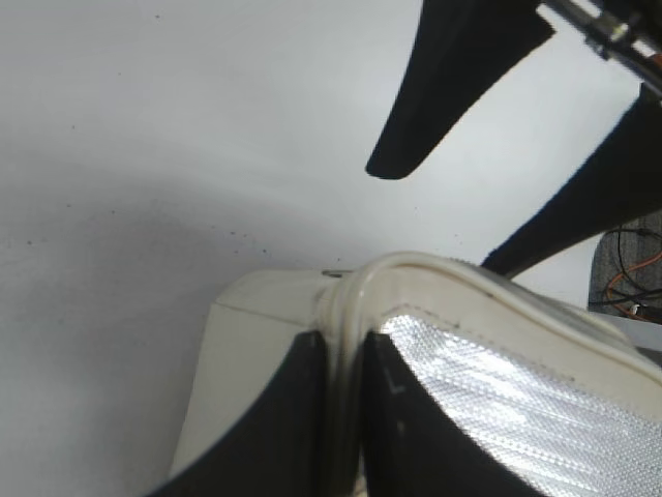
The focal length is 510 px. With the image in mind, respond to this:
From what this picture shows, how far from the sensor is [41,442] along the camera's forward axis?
23.4cm

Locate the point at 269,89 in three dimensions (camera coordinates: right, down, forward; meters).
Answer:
(-0.035, -0.082, 0.293)

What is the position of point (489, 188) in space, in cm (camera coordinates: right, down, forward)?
(10.0, -2.7, 32.1)

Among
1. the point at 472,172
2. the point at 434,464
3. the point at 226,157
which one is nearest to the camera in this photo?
the point at 434,464

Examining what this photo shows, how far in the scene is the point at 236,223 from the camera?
0.902ft

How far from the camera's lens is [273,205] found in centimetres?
28.2

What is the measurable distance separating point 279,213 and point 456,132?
12.6 cm

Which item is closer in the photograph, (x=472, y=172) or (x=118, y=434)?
(x=118, y=434)

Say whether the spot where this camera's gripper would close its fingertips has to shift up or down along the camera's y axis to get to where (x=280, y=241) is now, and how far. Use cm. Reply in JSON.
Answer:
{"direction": "up", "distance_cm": 3.0}

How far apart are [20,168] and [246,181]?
4.32 inches

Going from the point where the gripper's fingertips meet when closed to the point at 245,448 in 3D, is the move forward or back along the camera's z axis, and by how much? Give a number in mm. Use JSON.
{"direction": "back", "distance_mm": 47}

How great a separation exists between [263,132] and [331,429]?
0.694 feet

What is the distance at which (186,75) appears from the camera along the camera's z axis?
0.28 metres

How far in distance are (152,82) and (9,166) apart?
82 mm

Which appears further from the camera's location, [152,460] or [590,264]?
[590,264]

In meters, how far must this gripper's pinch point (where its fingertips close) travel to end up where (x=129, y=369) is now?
0.17

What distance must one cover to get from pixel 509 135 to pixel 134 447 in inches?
11.04

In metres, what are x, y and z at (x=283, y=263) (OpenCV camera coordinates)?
(-0.026, 0.017, 0.278)

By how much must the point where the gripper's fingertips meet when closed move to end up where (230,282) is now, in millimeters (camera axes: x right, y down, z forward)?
(-56, -9, 149)

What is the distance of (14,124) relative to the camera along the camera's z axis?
0.25 m

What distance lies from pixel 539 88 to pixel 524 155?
51 millimetres

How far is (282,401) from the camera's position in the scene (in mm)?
87

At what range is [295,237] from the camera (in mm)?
282

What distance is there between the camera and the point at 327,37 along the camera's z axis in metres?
0.31

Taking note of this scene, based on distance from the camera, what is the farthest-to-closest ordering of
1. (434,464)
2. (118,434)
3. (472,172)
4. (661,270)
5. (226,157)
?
(661,270) → (472,172) → (226,157) → (118,434) → (434,464)

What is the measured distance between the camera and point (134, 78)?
27.4 centimetres

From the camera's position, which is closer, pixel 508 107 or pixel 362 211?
pixel 362 211
